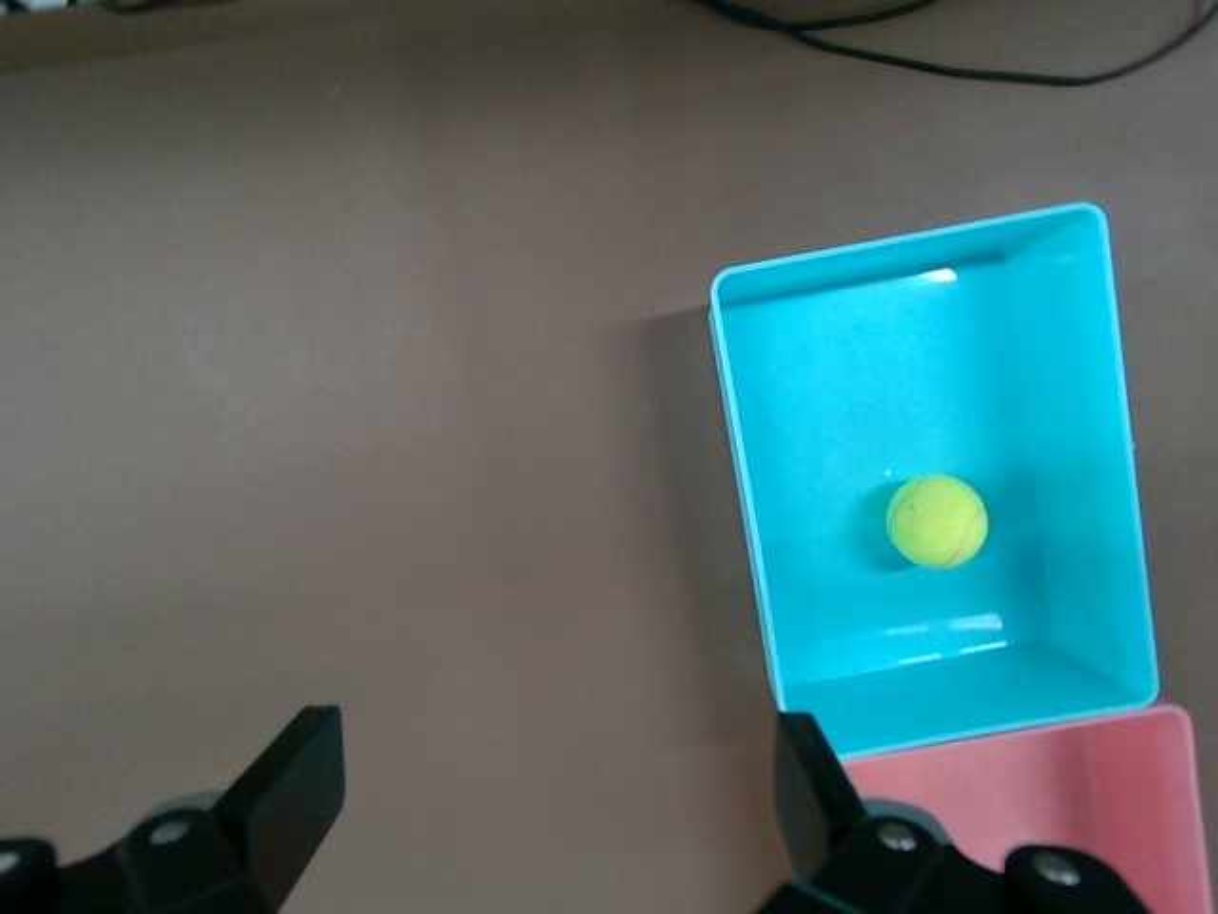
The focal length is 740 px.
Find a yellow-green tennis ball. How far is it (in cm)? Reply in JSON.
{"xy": [937, 513], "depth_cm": 49.8}
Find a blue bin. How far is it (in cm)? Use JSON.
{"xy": [954, 351], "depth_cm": 54.2}
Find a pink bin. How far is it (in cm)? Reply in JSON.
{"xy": [1106, 789], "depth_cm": 55.4}
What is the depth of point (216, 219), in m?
0.541
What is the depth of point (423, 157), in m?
0.536
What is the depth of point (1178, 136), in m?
0.530
